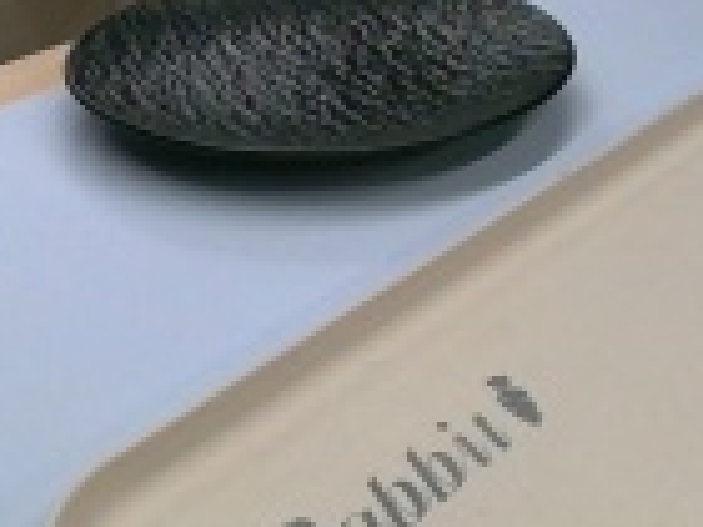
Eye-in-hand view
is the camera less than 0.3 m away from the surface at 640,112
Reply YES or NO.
NO

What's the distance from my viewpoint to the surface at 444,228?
Around 0.36 m.

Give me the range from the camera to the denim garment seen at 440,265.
I can't answer that: there isn't a denim garment in the photo.

